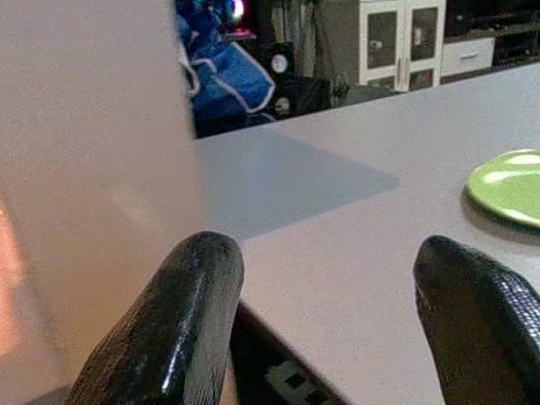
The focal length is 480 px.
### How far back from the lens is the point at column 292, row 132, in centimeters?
83 cm

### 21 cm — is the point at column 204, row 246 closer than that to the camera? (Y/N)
Y

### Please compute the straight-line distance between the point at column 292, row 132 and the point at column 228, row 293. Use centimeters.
76 cm

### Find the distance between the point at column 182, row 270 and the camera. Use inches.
3 in

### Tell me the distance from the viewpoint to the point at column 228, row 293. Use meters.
0.09 m

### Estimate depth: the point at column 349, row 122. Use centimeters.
85 cm

